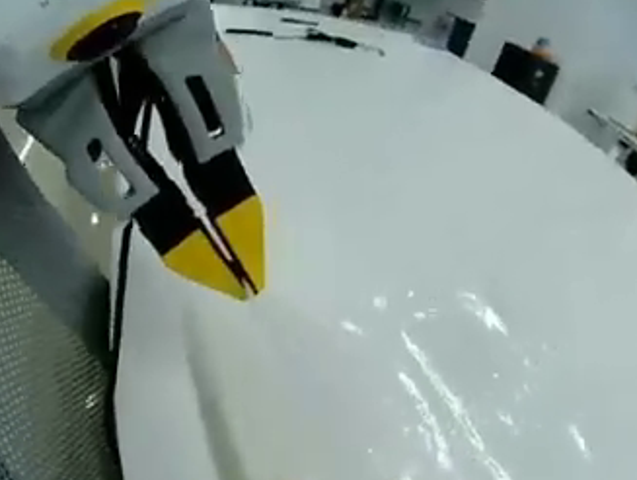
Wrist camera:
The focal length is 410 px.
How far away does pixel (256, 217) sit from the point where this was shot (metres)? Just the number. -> 0.179
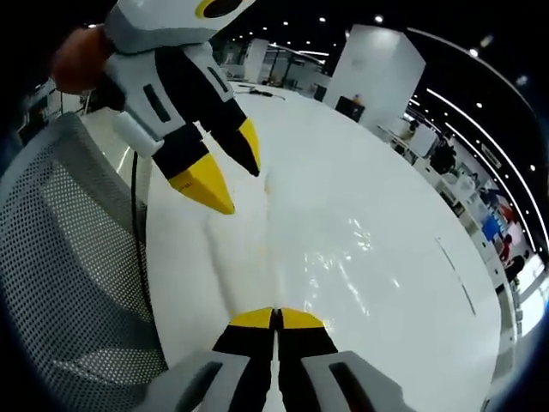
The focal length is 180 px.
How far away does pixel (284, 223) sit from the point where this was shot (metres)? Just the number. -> 0.235
